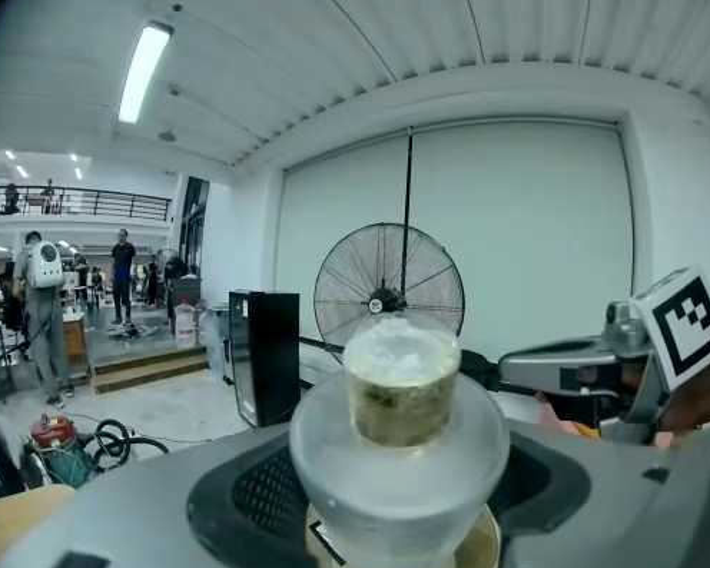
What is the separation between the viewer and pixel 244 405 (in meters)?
1.49

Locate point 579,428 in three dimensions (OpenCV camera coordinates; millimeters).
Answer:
(909, 587, 475)

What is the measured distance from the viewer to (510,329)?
126.6 centimetres

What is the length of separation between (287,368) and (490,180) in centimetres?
210.7

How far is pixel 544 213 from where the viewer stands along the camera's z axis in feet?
3.76

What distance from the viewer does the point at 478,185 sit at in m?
1.43

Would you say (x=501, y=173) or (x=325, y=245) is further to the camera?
(x=325, y=245)

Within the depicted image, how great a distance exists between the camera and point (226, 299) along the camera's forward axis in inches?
128.04

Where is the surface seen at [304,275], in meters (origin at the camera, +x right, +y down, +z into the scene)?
(-0.574, -0.101, 2.464)

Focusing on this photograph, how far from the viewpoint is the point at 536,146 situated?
1.16m

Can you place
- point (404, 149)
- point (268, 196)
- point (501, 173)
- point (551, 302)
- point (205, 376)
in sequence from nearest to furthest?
1. point (551, 302)
2. point (501, 173)
3. point (404, 149)
4. point (205, 376)
5. point (268, 196)

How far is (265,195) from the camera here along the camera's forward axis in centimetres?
264.6

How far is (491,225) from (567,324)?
904mm

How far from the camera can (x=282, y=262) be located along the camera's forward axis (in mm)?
2702

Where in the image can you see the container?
[400,435]

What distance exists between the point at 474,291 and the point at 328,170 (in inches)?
77.50

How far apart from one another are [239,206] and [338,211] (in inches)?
71.48
